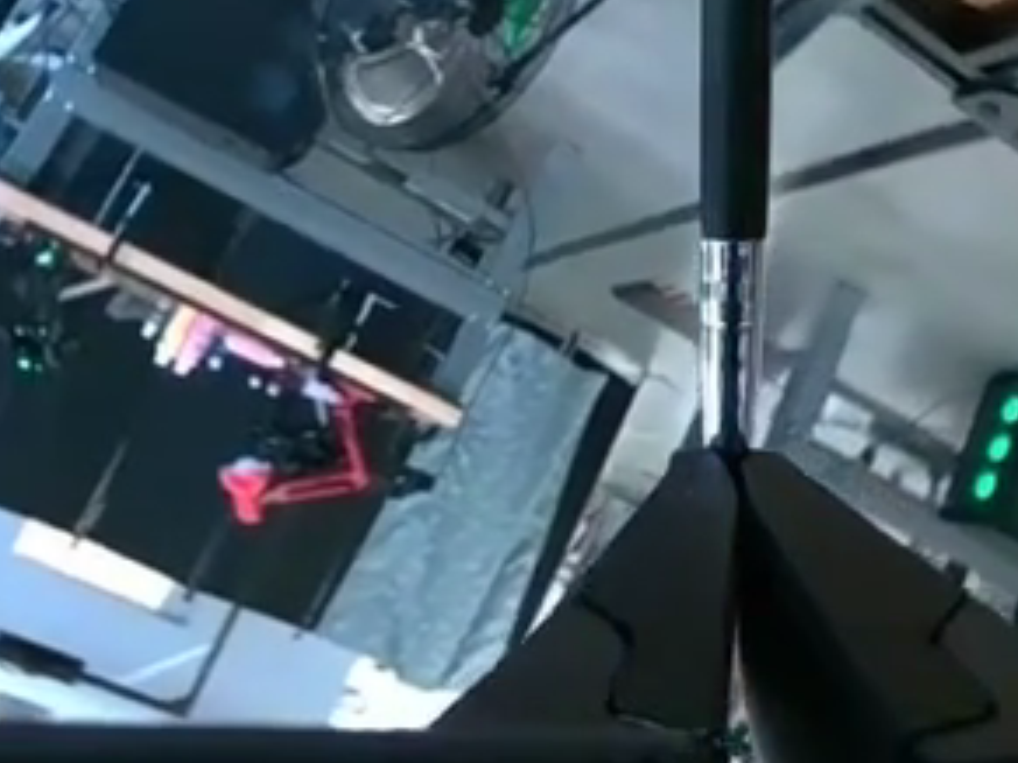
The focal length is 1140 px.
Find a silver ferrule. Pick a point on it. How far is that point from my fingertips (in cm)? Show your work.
Where the fingertips would meet: at (724, 504), depth: about 11.0 cm
Silver ferrule: at (729, 257), depth: about 10.3 cm
Ahead = object depth - fingertip depth = 10.3 - 11.0 = -0.7 cm
Right of the fingertips: about 0.0 cm
Down from the fingertips: about -2.3 cm
Distance = sqrt(ahead^2 + right^2 + down^2) = sqrt((-0.7)^2 + 0.0^2 + (-2.3)^2) = 2.4 cm
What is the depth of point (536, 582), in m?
4.647
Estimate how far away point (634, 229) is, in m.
3.501
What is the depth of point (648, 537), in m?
0.085
